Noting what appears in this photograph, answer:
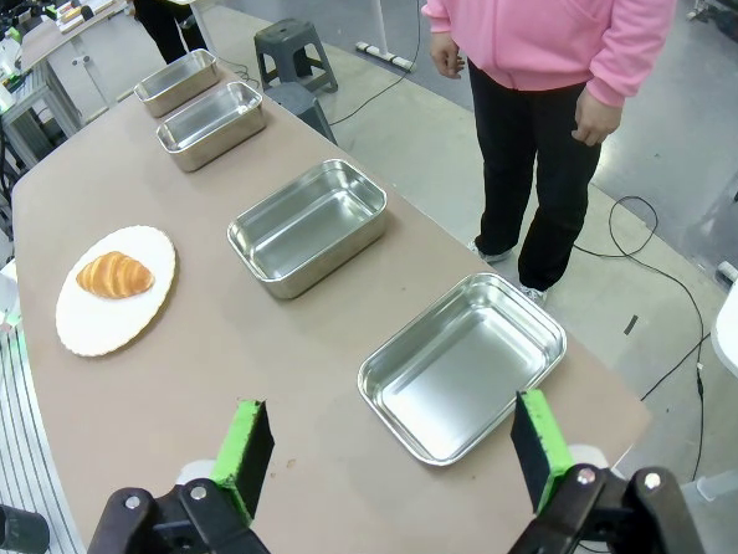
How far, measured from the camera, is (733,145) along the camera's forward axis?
1724 mm

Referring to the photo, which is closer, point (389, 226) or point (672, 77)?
point (389, 226)

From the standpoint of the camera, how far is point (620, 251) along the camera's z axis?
1.507 meters

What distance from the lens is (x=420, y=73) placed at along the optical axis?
241.2 centimetres

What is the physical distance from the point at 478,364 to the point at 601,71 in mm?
560

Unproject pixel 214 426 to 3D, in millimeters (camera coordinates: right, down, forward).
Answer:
(-171, 165, 455)

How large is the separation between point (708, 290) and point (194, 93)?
1782 millimetres

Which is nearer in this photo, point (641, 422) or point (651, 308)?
point (641, 422)

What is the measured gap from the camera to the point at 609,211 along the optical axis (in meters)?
1.620

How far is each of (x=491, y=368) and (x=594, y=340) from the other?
1.093 m

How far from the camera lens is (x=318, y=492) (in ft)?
1.318

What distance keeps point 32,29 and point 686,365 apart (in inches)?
160.92

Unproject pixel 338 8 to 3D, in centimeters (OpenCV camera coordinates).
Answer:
(-23.9, -212.3, 308.8)

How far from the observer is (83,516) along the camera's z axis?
407 mm

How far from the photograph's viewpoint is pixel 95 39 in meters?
2.501

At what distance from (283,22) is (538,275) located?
179.1 centimetres

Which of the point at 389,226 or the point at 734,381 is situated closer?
the point at 389,226

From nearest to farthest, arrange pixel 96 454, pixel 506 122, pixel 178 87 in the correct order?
pixel 96 454 < pixel 178 87 < pixel 506 122

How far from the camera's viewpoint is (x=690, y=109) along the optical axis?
6.220ft

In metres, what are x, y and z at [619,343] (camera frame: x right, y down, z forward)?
(0.832, 0.218, 1.317)

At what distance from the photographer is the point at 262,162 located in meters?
0.691

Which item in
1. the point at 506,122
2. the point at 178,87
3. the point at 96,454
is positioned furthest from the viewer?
the point at 506,122

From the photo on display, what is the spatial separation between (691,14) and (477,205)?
296.4 centimetres
